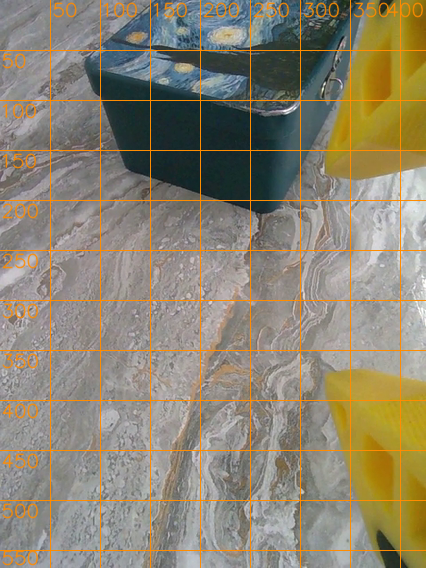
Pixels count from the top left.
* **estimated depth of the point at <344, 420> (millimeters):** 79
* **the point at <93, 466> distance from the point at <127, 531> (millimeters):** 31
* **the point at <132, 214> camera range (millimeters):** 236
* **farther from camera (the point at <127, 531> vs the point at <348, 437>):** point at <127, 531>
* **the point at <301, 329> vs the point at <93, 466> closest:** point at <93, 466>
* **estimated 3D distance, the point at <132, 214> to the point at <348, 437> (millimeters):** 198
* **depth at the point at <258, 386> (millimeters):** 173
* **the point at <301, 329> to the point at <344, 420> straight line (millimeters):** 110
